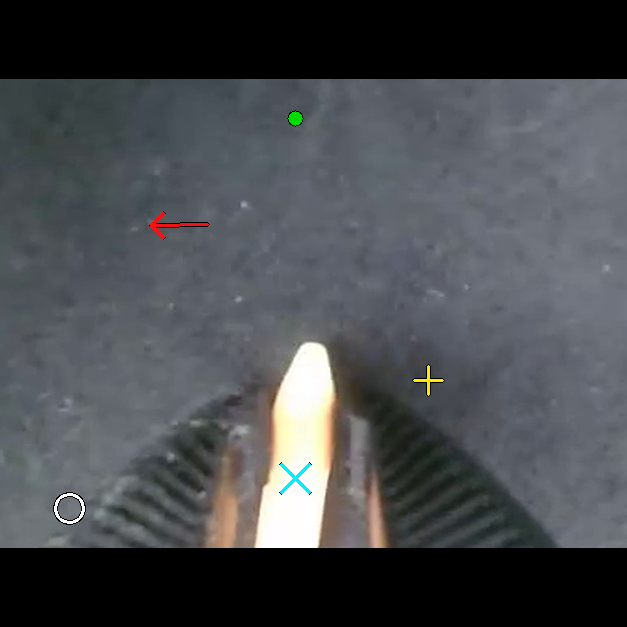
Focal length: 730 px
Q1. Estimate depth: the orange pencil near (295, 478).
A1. 0.124 metres

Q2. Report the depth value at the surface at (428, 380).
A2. 0.118 metres

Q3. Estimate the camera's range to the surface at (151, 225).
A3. 0.108 metres

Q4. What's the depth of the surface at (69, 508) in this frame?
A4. 0.140 metres

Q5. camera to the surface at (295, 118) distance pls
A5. 0.098 metres

